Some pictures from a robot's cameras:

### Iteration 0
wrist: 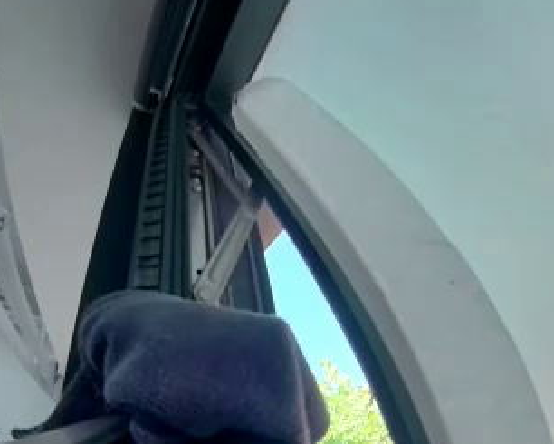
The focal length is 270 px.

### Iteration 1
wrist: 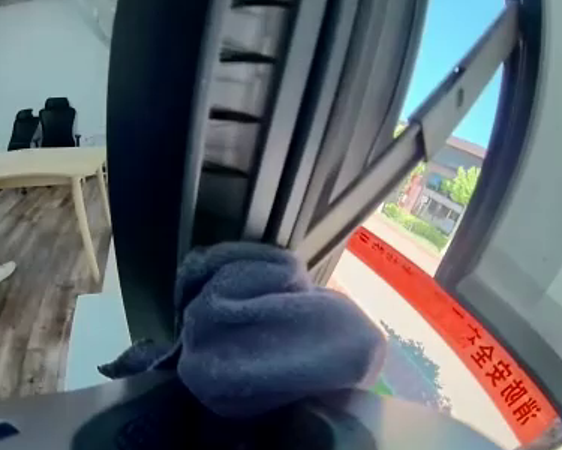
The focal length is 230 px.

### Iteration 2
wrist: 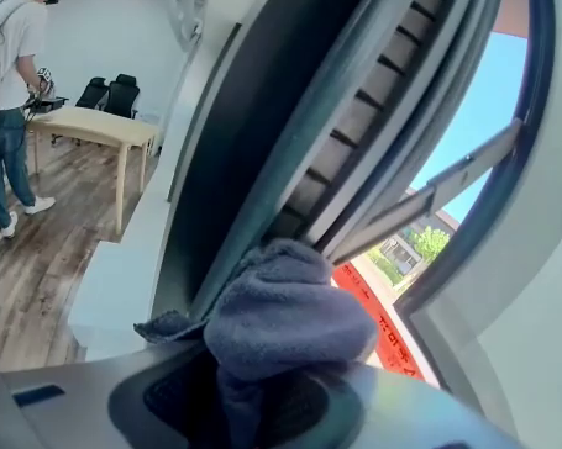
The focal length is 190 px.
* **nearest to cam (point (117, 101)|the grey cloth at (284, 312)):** The grey cloth at (284, 312)
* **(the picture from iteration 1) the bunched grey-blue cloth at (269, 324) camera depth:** 79 millimeters
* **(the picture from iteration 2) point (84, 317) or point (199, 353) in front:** Point (199, 353)
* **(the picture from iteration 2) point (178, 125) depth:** 2102 millimeters
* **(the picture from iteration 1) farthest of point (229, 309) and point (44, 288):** Point (44, 288)
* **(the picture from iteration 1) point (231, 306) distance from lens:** 80 millimeters
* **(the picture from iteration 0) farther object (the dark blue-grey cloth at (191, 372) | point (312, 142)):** Point (312, 142)
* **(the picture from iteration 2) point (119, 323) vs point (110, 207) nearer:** Point (119, 323)
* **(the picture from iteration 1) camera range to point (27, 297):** 856 millimeters
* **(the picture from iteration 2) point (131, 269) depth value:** 717 millimeters
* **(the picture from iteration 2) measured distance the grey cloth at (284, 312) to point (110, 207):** 2002 millimeters
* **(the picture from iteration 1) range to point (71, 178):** 834 millimeters
